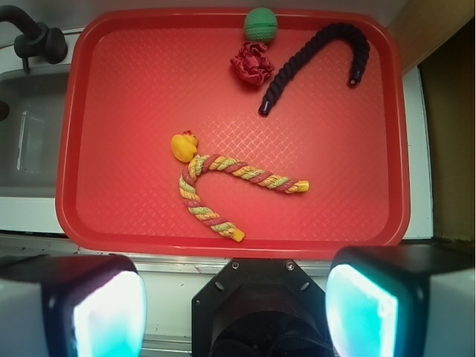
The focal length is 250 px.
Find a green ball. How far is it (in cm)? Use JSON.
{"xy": [260, 24], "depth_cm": 29.1}
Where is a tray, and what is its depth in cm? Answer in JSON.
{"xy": [134, 111], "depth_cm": 30.7}
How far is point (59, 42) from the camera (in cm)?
31.2
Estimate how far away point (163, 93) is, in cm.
30.9
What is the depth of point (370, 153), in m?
0.297
